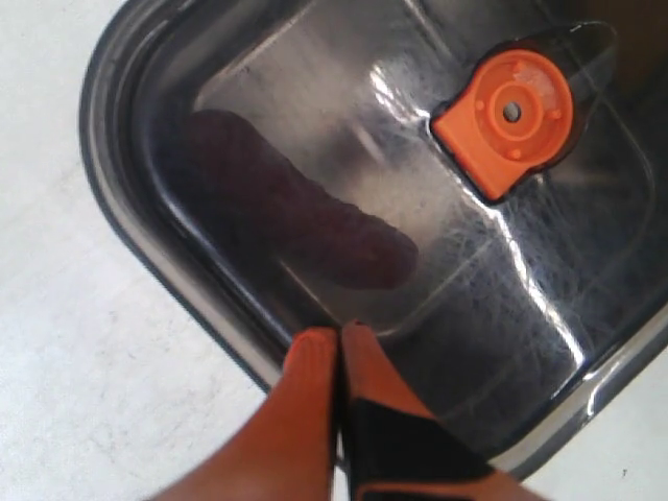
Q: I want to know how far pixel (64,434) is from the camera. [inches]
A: The depth is 7.1 in.
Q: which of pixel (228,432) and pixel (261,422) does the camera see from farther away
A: Pixel (228,432), it's more distant.
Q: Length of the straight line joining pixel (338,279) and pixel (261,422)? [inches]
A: Close to 4.6 in.
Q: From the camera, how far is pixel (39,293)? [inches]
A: 6.9 in or so.
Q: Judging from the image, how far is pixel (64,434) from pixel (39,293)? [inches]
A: About 2.0 in.
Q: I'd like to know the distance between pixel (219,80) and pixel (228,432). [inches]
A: Approximately 5.0 in.
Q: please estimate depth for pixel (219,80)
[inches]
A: Around 6.9 in.
